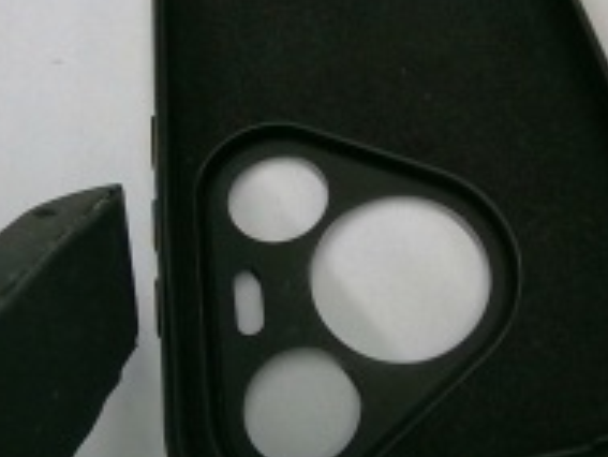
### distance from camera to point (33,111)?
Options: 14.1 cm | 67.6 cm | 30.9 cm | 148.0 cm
14.1 cm

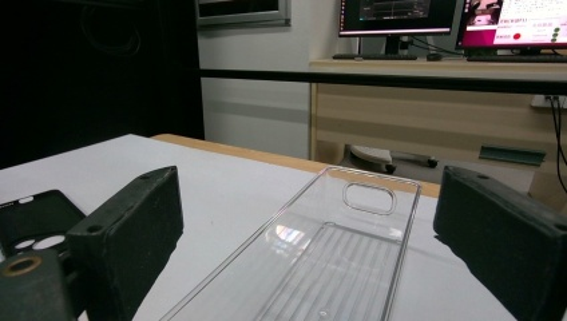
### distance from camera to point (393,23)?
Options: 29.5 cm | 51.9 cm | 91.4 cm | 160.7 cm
160.7 cm

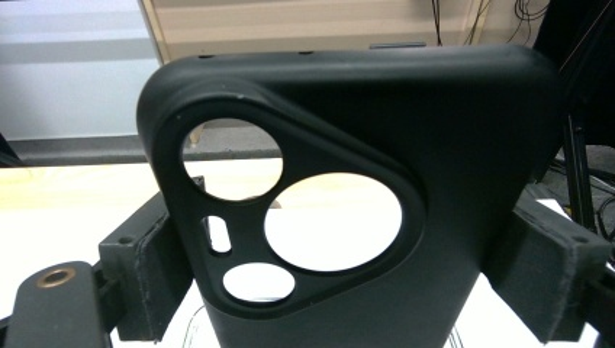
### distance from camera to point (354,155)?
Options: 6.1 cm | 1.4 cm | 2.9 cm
6.1 cm

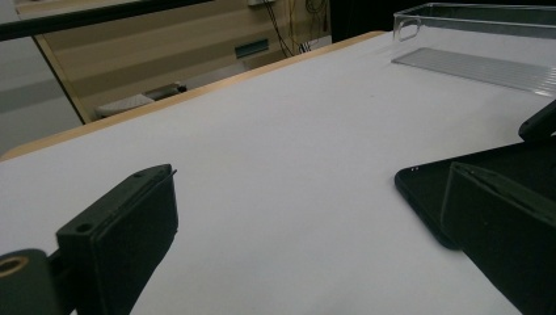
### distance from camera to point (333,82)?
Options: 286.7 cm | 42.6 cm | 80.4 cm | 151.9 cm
42.6 cm

